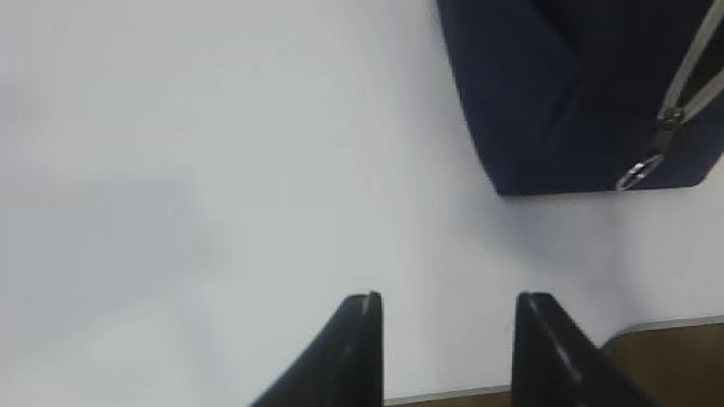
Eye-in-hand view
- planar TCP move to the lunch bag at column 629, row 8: 8.1 cm to the right, 2.9 cm up
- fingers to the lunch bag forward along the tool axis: 20.3 cm
